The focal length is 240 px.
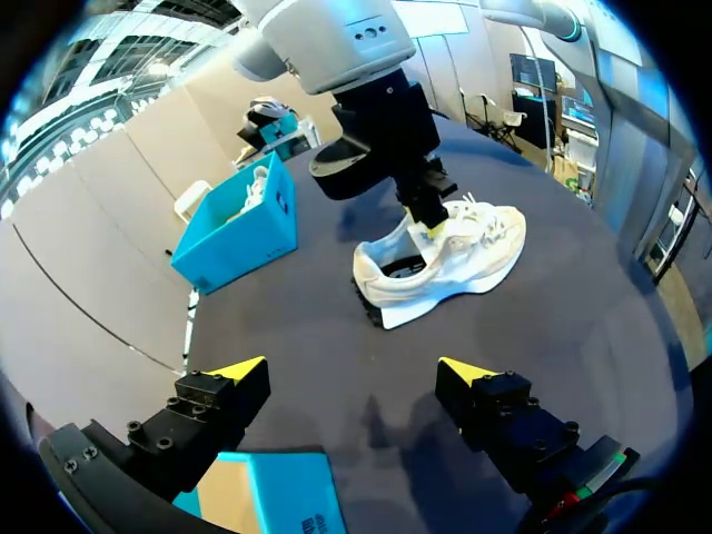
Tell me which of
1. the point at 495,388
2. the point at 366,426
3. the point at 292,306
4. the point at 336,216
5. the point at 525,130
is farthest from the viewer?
the point at 525,130

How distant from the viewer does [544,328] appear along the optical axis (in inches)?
9.30

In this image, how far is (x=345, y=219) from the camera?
51.9cm

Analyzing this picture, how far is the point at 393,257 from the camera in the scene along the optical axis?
13.05 inches

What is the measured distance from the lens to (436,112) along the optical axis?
1.375 m

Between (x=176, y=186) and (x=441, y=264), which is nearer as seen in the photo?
(x=441, y=264)

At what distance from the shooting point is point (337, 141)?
202 mm

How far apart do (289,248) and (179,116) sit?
2.503 metres

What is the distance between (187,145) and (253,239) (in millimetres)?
2359

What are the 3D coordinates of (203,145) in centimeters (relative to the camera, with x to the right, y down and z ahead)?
(-161.8, -137.3, 187.2)

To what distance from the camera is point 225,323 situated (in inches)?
17.86

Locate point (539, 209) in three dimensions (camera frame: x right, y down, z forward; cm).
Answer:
(36.8, -12.6, 34.8)

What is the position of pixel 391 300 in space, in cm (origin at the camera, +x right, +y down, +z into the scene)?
(4.6, 3.4, 28.4)

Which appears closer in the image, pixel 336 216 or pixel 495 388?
pixel 495 388

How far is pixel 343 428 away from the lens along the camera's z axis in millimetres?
258

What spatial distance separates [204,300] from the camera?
535 mm

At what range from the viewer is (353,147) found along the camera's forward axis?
17.9 centimetres

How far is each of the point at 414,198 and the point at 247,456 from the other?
29.0 centimetres

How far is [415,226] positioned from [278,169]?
49.4 cm

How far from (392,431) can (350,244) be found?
34.0 cm

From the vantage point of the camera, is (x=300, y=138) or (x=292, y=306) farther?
(x=300, y=138)

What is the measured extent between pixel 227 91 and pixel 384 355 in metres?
2.691

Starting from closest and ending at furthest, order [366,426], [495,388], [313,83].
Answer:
[495,388], [313,83], [366,426]
